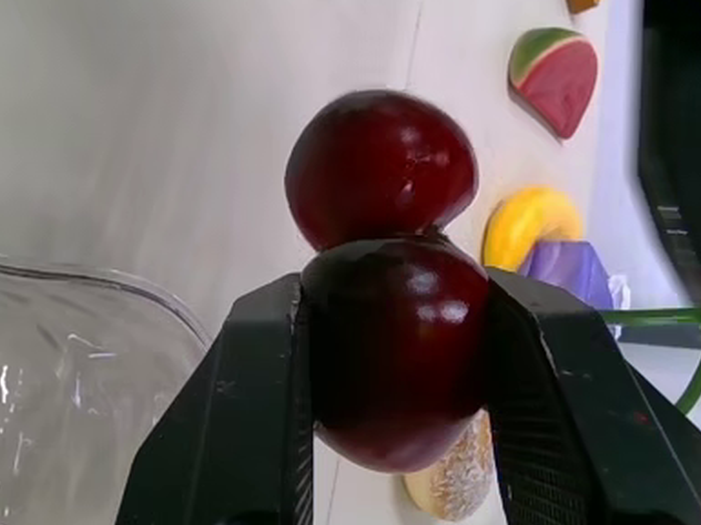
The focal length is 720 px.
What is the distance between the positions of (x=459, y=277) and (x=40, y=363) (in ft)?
0.479

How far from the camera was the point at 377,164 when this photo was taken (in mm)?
98

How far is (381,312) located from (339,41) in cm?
26.0

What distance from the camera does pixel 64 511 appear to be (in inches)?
7.86

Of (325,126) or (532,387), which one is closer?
(532,387)

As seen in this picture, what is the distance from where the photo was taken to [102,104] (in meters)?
0.215

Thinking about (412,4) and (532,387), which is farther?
(412,4)

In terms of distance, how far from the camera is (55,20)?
199 millimetres

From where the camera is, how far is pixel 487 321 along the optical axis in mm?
92

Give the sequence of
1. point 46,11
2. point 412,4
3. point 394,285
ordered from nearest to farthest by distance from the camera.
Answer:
point 394,285, point 46,11, point 412,4

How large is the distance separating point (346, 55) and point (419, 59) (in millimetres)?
75

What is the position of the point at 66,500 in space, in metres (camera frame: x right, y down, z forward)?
(-0.080, 0.067, 0.200)

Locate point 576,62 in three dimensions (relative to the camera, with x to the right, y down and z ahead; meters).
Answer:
(0.170, -0.150, 0.534)

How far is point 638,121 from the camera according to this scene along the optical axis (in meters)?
0.118

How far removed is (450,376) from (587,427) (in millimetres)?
26

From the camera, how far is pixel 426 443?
9.3 cm

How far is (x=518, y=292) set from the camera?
8.8 cm
